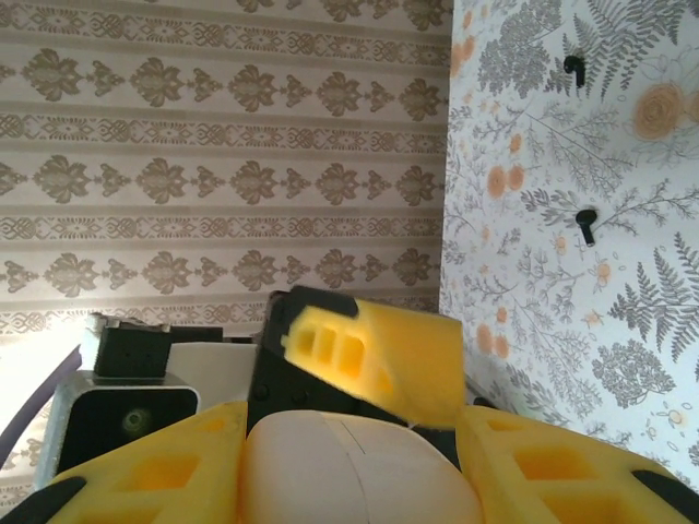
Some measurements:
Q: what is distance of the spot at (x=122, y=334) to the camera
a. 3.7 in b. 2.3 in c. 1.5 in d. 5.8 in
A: d
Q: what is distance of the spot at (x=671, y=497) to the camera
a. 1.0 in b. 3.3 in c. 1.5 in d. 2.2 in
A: d
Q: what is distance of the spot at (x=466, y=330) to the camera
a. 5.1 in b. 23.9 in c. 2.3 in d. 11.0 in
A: b
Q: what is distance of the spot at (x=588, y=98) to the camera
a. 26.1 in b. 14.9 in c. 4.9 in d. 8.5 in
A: b
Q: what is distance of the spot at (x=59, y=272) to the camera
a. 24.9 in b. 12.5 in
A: a
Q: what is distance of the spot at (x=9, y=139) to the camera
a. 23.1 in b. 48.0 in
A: a
